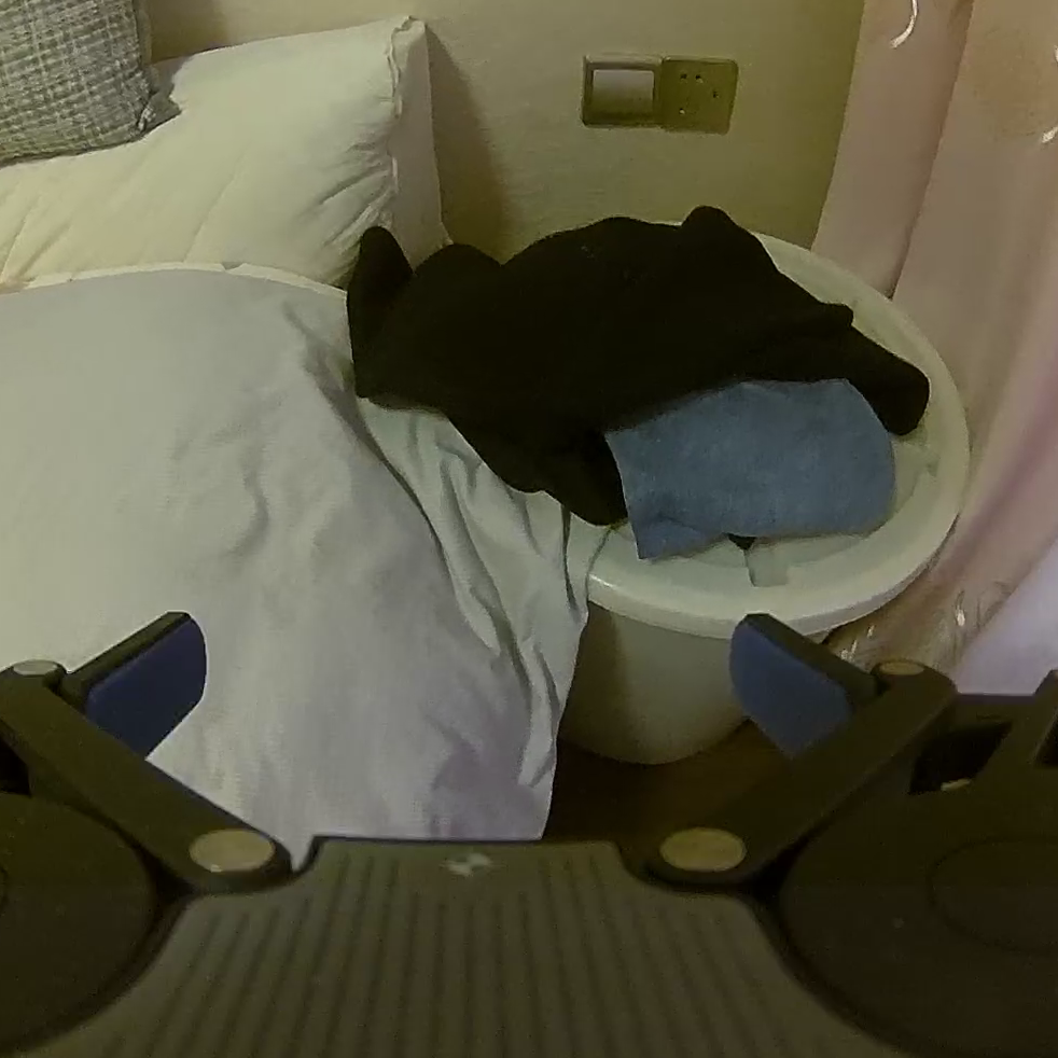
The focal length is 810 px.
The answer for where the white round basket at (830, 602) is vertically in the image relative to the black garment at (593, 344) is down.
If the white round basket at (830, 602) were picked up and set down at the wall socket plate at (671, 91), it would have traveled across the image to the left.
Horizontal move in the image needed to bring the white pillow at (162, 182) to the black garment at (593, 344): right.
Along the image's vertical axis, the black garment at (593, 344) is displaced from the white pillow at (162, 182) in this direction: down.
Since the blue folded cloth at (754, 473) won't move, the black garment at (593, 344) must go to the right in the image to meet it.
